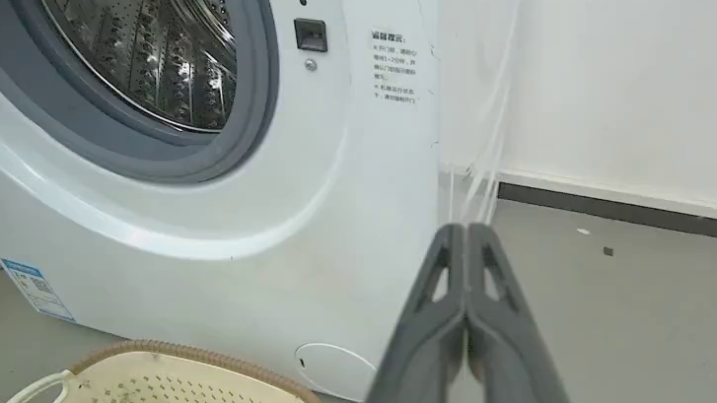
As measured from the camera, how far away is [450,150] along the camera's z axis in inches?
15.47

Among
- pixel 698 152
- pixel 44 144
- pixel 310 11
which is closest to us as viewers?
pixel 310 11

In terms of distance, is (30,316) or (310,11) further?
(30,316)

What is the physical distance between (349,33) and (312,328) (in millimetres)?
341

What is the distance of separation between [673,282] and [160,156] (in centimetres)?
78.6

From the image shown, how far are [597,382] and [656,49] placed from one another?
52.2cm

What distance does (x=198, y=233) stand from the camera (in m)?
0.555

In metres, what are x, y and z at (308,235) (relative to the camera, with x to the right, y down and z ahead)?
(-0.045, 0.031, 0.457)

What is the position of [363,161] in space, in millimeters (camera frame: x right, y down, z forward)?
(4, -31, 382)

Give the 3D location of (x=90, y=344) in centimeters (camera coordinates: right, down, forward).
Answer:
(-39.0, 21.1, 78.6)

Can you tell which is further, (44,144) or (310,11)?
(44,144)

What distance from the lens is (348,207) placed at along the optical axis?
0.417 m

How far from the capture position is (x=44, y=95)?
0.552 m

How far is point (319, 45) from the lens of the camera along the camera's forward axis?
1.191ft

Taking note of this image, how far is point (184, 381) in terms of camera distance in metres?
0.584

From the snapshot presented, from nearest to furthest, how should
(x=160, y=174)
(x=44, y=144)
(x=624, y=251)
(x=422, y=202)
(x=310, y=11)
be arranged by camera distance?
1. (x=310, y=11)
2. (x=422, y=202)
3. (x=160, y=174)
4. (x=44, y=144)
5. (x=624, y=251)

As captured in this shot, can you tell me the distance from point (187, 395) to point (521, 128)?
0.669 metres

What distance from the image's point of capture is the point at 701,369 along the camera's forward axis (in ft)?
2.016

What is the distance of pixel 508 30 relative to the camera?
633 mm

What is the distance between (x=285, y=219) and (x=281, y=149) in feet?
0.250

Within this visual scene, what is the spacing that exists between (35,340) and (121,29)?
0.487m

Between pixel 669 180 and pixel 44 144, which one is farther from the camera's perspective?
pixel 669 180

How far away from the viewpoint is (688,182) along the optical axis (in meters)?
0.780
